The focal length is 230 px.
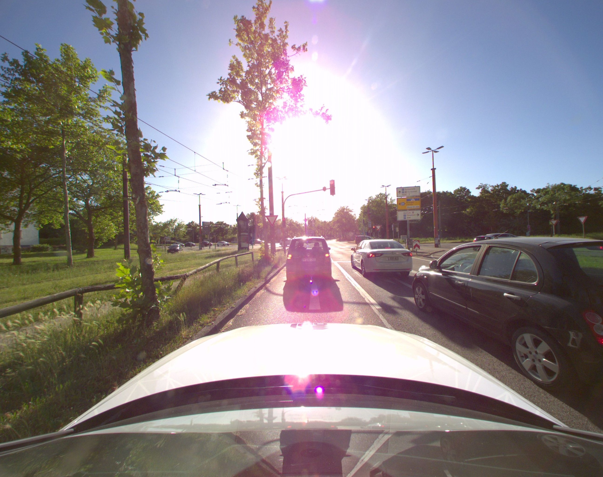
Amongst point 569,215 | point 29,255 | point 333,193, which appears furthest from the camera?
point 569,215

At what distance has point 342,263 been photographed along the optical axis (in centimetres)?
1389

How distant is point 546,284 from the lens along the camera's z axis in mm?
2306

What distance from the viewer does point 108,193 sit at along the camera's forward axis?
2594 centimetres

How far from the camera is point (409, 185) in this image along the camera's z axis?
2235 centimetres

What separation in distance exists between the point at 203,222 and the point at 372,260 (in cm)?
5337

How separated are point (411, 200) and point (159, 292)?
74.4ft

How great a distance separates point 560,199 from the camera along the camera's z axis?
30.9 meters

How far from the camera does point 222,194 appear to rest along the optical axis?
77.7 feet

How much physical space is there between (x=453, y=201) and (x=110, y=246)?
83652 millimetres

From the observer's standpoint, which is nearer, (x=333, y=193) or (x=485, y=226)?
(x=333, y=193)

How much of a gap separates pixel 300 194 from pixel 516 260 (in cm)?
1573

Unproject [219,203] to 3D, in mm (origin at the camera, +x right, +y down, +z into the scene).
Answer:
(-8619, -3322, 22583)

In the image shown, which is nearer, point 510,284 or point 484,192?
point 510,284

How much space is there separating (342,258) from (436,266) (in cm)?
1252

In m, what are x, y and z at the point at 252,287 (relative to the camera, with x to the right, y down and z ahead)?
(-1.56, 1.45, 6.61)

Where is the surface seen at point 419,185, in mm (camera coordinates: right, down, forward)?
(11051, -4904, 21866)

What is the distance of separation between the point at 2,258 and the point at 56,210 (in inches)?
377

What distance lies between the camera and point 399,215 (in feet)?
73.0

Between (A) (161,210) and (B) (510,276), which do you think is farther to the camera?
(A) (161,210)

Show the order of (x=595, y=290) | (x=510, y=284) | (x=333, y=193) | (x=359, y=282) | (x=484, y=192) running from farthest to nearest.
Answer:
1. (x=484, y=192)
2. (x=333, y=193)
3. (x=359, y=282)
4. (x=510, y=284)
5. (x=595, y=290)

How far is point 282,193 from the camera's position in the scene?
40.3 meters

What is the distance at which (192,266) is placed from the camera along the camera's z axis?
1344 cm
